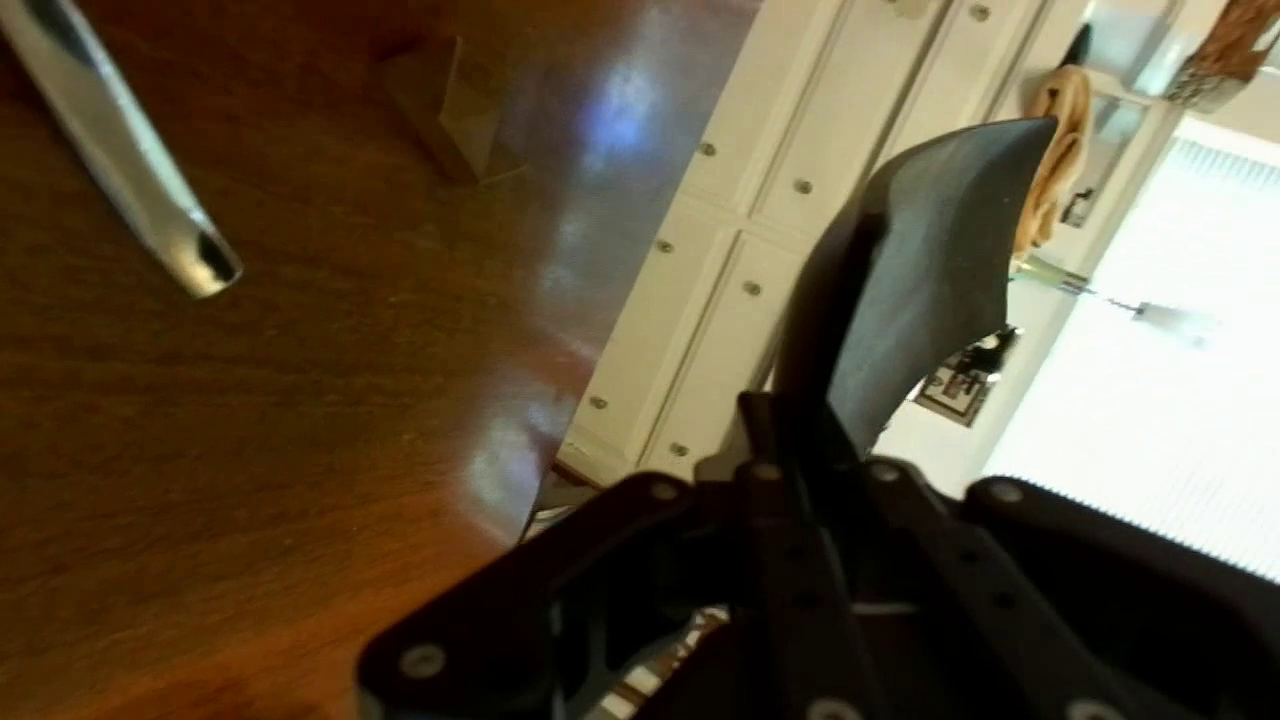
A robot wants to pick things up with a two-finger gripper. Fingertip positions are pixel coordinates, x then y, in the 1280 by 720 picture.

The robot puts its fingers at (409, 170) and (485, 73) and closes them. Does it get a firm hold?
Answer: Yes

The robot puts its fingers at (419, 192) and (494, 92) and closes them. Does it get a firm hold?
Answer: Yes

